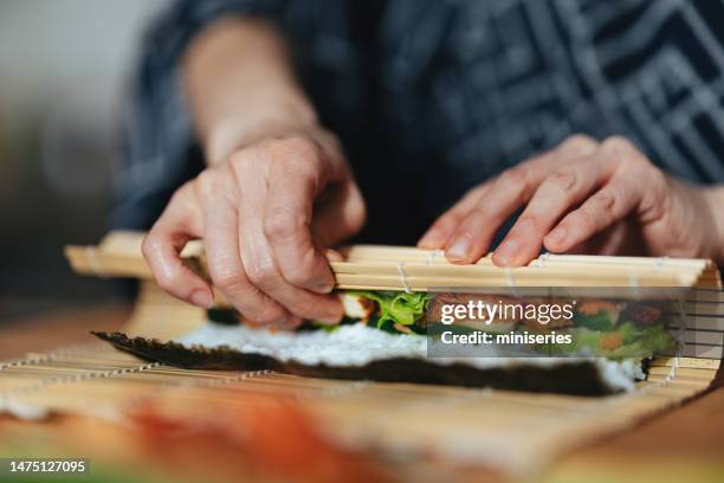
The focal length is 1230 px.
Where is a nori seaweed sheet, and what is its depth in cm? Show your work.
Location: (373, 371)
Edge pixels: (96, 335), (611, 388)
Span in the image = √((611 − 96)² + (388 − 335)²) = 518 px
Physical span ≈ 19.3 cm
Depth = focal length × physical span / span in the image = 1230 × 19.3 / 518 = 45.8 cm
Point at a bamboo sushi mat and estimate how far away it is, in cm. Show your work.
Location: (426, 270)
Edge pixels: (66, 251), (719, 279)
Span in the image = √((719 − 66)² + (279 − 251)²) = 654 px
Physical span ≈ 25.9 cm
Depth = focal length × physical span / span in the image = 1230 × 25.9 / 654 = 48.7 cm
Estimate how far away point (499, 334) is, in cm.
48.7
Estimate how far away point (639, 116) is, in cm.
71.3
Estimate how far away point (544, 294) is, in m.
0.478
